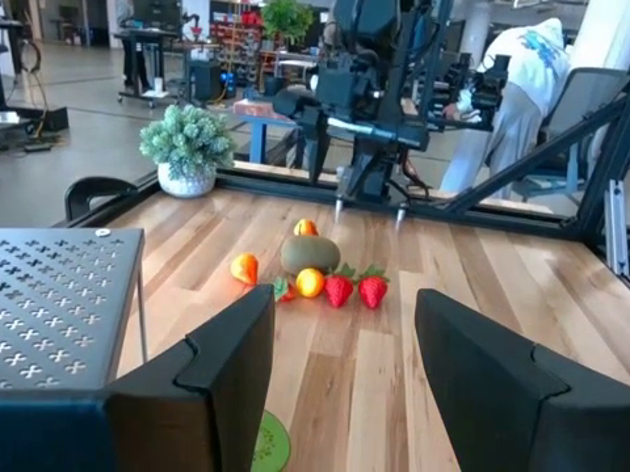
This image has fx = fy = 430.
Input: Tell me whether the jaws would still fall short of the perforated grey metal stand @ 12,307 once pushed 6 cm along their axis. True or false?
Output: True.
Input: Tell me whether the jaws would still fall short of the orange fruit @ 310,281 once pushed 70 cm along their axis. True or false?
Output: False.
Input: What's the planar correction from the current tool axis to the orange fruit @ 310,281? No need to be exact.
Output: It's 1 cm left and 15 cm down in the gripper's frame.
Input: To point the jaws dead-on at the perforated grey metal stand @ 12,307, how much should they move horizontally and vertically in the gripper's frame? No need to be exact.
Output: Move 15 cm left and 5 cm down.
